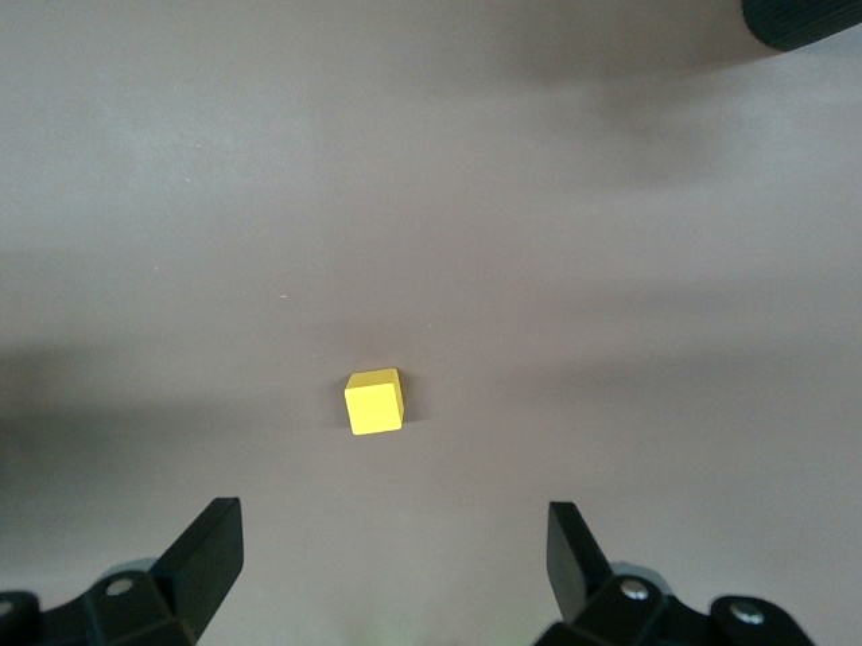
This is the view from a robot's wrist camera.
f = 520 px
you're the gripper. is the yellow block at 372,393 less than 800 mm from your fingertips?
yes
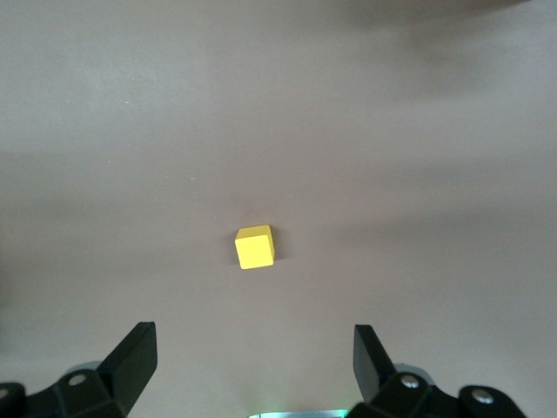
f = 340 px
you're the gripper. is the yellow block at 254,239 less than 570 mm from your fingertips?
yes
